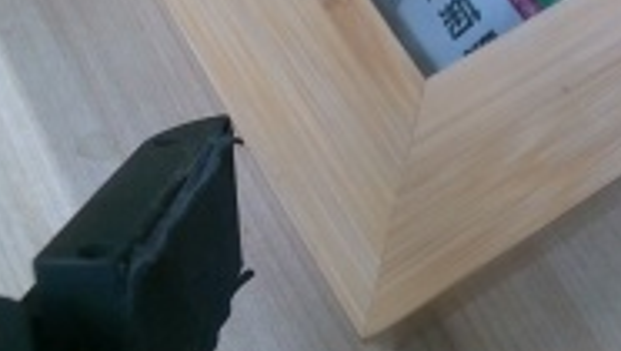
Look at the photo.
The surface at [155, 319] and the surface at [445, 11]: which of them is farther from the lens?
surface at [445, 11]
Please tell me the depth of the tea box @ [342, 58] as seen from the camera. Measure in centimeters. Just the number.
9.3
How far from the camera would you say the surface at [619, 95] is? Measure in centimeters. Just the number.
8.7
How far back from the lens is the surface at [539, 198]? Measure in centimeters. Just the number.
8.5
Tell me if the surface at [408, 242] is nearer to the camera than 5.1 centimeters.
nope
